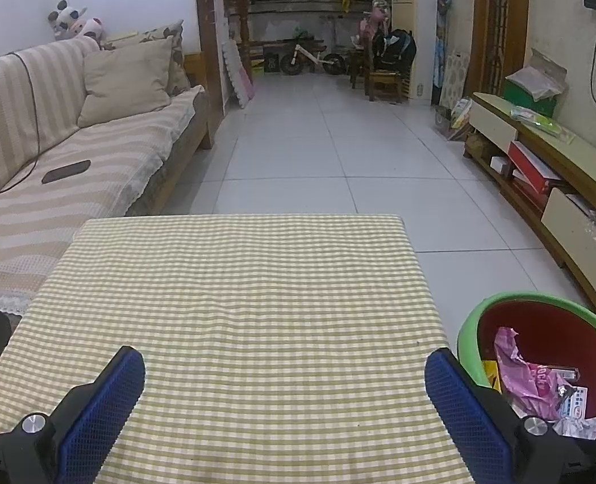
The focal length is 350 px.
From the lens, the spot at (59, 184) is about 34 in away.
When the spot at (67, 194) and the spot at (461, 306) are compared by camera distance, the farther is the spot at (461, 306).
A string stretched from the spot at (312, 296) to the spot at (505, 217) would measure 55 in.
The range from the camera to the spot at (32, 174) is 37 in.
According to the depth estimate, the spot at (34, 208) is 29 in from the camera.
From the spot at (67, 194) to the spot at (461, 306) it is 48 in.
